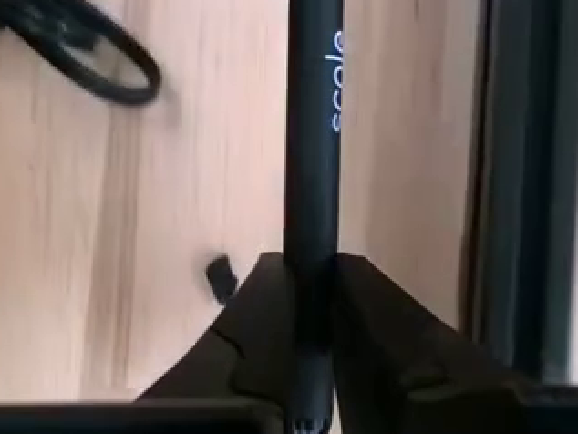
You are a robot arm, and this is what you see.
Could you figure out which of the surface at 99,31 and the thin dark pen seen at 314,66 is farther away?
the surface at 99,31
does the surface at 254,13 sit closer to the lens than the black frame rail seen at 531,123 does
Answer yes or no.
no
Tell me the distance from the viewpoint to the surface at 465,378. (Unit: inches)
~2.5 in
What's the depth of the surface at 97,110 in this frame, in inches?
~6.2 in
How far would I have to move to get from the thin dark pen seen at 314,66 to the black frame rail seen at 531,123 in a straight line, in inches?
~2.6 in
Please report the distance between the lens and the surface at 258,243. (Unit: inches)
~6.2 in
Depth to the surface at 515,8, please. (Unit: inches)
~5.5 in
